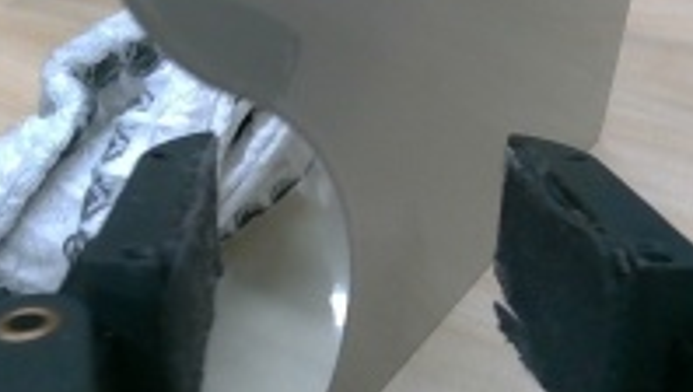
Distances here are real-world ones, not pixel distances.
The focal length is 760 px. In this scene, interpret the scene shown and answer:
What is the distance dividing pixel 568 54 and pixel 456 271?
5.9 cm

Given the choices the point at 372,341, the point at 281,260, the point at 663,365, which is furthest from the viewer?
the point at 281,260

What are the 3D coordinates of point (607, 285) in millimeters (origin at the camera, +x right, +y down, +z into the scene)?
(25, 8, 75)

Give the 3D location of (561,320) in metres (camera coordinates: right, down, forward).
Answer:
(0.023, 0.013, 0.085)

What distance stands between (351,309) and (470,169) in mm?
42

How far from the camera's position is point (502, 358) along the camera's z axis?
179 millimetres

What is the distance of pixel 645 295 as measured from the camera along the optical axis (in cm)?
7.4

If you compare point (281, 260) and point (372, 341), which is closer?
point (372, 341)

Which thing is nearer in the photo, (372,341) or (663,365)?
(663,365)

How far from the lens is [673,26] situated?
25.8cm

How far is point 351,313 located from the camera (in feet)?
0.50

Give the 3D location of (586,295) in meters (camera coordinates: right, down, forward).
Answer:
(0.024, 0.010, 0.079)

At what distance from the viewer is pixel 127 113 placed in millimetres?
167

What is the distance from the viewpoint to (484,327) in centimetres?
18.4

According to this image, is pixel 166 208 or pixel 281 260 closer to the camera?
pixel 166 208

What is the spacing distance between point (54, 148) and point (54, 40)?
0.13 m

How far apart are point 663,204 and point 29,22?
0.23 meters

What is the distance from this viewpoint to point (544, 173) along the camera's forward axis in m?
0.09

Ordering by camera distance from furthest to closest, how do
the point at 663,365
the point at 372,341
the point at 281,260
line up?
1. the point at 281,260
2. the point at 372,341
3. the point at 663,365

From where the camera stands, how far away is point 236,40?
89 millimetres

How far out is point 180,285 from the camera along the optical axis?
0.247 feet

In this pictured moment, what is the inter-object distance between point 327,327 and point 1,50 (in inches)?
6.75

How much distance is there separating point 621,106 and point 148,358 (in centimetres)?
19.3
